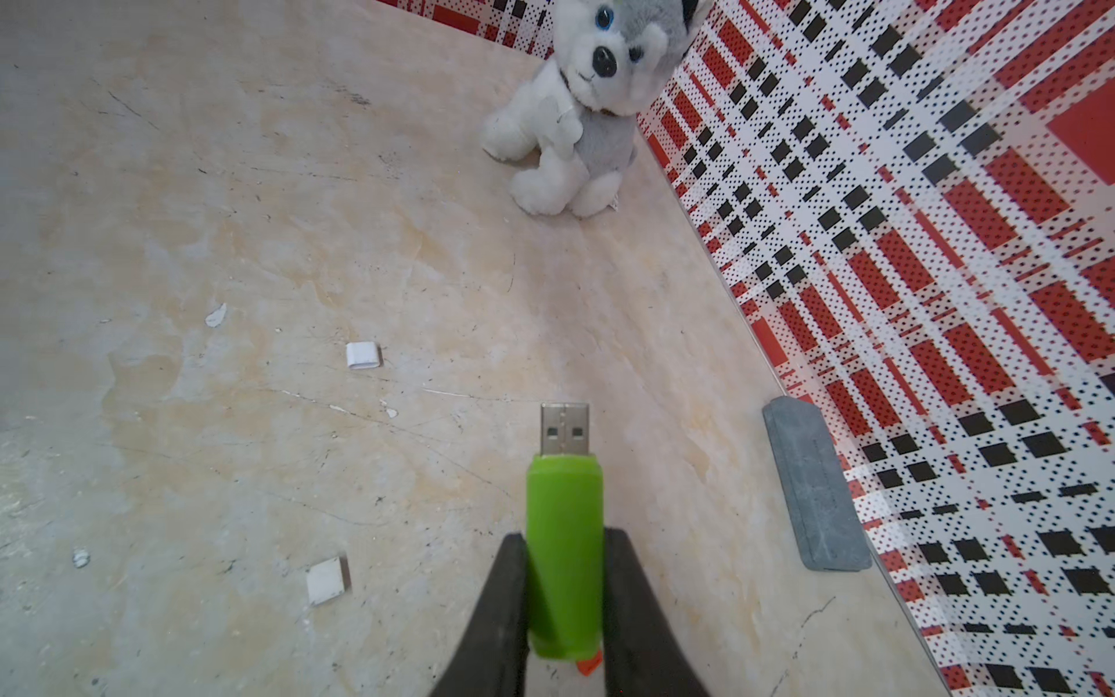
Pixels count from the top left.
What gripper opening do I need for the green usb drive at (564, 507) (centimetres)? About 2 cm, judging by the image.
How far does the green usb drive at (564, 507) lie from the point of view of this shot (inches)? Maybe 3 in.
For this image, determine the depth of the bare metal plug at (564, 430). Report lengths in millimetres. Looks like 97 mm.
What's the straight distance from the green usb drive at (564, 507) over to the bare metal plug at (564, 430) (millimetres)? ~17 mm
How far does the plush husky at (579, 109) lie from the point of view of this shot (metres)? About 0.36 m from the camera.
